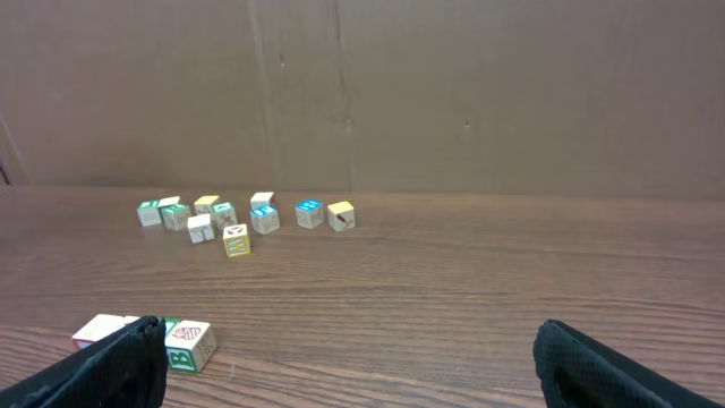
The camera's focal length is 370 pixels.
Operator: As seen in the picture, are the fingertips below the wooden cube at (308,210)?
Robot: Yes.
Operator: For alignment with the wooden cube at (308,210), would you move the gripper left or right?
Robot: Left.
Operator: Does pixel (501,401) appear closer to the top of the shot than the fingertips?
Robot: No.
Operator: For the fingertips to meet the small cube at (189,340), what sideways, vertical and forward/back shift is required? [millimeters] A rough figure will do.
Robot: 147 millimeters to the left, 167 millimeters down, 164 millimeters forward.
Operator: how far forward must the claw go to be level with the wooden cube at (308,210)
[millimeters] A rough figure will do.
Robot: Approx. 407 millimeters.
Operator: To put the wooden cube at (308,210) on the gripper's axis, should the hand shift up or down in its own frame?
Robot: Down.
